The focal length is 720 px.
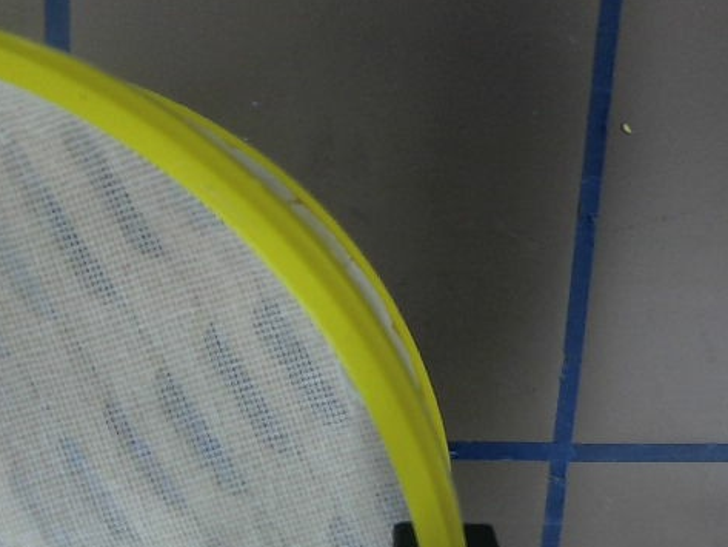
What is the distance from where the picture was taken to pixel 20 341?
15.6 cm

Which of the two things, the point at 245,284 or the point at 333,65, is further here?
the point at 333,65

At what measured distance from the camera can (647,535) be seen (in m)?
0.36

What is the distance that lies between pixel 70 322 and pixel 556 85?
0.802ft

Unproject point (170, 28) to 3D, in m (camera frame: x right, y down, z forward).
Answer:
(-0.081, -0.102, 0.308)

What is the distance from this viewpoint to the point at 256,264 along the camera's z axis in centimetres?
14.6

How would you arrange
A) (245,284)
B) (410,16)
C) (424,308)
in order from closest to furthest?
(245,284) → (410,16) → (424,308)

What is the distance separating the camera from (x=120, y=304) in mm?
152

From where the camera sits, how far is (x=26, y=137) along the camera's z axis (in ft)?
0.47

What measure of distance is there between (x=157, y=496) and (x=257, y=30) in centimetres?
21.4

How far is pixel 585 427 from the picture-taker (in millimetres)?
351

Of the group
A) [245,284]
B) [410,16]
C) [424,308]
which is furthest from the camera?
[424,308]

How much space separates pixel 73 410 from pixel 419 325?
200 millimetres

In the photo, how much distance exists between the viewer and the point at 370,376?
4.58 inches

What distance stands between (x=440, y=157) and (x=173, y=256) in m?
0.20

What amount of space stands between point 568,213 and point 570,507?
0.15m

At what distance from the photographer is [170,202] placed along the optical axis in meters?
0.14

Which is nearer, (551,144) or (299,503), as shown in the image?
(299,503)

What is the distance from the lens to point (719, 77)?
0.33m

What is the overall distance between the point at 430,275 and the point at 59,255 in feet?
0.67

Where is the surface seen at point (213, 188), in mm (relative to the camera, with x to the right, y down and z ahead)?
(-24, -13, 114)

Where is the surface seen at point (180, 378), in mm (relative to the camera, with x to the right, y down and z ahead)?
(-39, 23, 154)

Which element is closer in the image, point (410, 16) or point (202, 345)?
point (202, 345)
